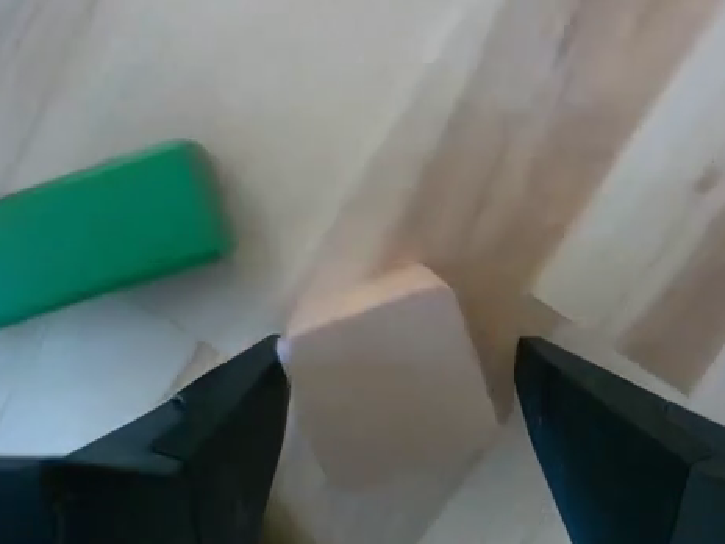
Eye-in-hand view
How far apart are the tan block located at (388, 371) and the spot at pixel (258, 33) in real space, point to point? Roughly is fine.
~7 cm.
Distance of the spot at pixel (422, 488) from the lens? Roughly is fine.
~11 cm.
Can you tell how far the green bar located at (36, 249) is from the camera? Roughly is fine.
~10 cm.
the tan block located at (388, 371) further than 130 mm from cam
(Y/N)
N.
